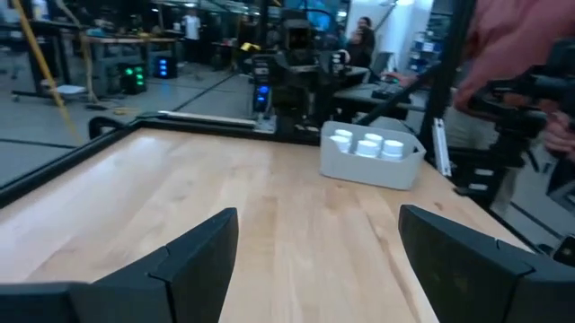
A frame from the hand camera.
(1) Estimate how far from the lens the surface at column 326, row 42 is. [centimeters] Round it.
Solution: Somewhere near 57 centimeters.
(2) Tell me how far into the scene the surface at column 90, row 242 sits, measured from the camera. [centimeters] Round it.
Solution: 33 centimeters from the camera.
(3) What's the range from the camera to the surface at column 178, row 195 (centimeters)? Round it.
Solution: Maybe 44 centimeters.
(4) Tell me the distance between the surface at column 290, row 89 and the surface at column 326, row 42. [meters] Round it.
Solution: I'd say 0.15 meters.
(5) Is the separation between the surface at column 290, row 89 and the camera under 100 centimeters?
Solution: yes
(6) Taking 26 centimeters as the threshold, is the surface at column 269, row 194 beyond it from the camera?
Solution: yes
